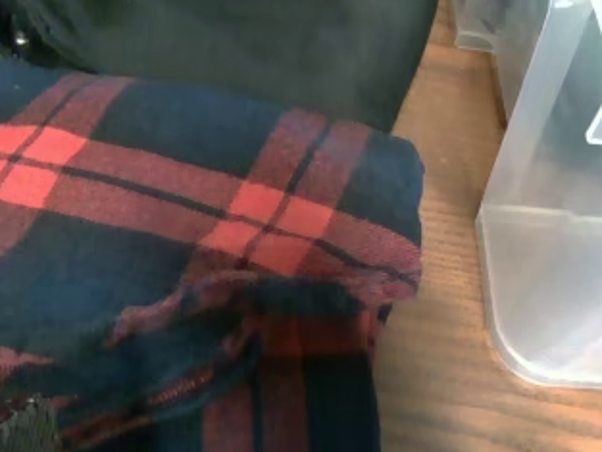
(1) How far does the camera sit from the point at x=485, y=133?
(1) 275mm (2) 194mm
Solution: 1
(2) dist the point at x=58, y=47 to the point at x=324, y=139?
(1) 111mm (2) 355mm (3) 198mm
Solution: 1
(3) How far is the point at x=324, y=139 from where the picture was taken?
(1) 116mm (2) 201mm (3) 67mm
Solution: 2
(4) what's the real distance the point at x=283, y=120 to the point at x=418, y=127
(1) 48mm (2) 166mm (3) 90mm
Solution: 3
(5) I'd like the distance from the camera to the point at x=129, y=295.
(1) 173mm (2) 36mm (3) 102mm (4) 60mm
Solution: 1
